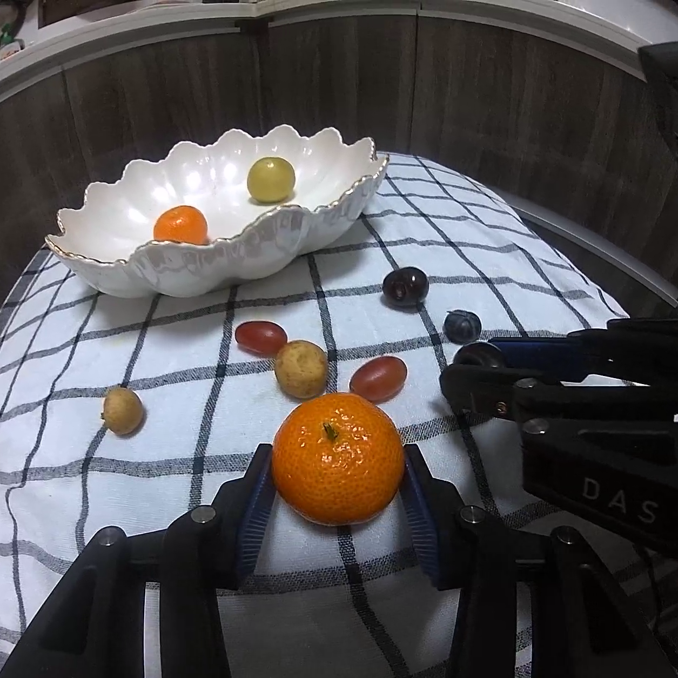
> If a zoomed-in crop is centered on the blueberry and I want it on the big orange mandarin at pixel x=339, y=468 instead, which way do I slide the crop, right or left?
Left
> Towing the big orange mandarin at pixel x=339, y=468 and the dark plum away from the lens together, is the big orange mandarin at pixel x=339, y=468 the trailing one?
Yes
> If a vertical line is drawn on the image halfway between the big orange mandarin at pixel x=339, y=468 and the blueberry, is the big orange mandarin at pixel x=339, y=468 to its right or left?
Left
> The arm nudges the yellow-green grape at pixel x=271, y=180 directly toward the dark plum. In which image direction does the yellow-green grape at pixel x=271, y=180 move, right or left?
Right
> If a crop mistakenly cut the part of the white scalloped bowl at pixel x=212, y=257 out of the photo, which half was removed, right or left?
Left
